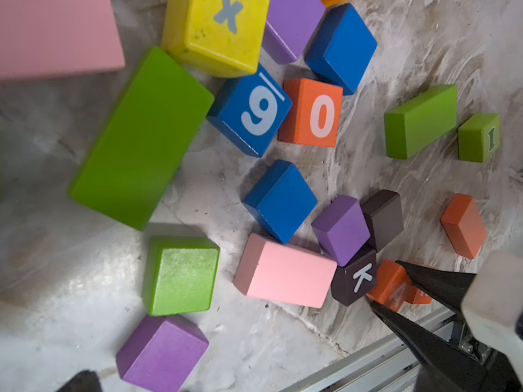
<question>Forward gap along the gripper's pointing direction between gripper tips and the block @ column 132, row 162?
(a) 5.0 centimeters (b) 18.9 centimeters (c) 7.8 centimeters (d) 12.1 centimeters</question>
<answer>(a) 5.0 centimeters</answer>
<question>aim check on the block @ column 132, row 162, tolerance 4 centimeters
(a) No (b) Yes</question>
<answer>(a) No</answer>
